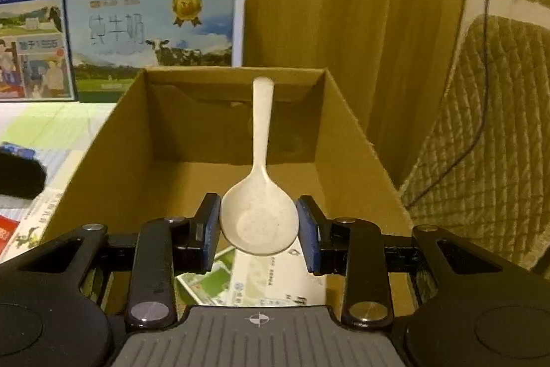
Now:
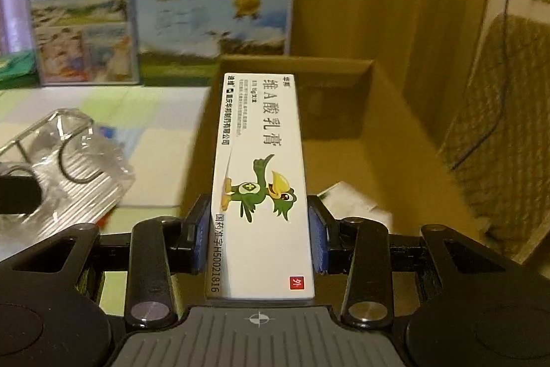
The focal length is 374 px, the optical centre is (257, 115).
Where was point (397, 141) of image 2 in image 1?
[351, 169]
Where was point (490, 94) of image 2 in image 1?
[469, 104]
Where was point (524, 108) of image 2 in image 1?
[508, 119]
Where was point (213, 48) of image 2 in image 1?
[152, 59]
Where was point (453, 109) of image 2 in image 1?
[429, 122]
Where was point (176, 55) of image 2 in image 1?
[112, 67]
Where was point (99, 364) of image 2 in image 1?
on the gripper
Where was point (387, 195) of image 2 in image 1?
hidden
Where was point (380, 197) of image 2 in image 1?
hidden
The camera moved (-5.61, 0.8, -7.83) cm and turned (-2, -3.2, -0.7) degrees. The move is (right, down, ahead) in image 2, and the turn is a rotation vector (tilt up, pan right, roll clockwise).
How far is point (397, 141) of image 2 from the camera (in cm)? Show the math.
Match in image 1: (351, 169)
Lens distortion: too large to triangulate
Depth by eye ≈ 39.7 cm
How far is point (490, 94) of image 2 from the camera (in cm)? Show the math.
Match in image 1: (469, 104)
Lens distortion: too large to triangulate
Depth by eye ≈ 70.9 cm
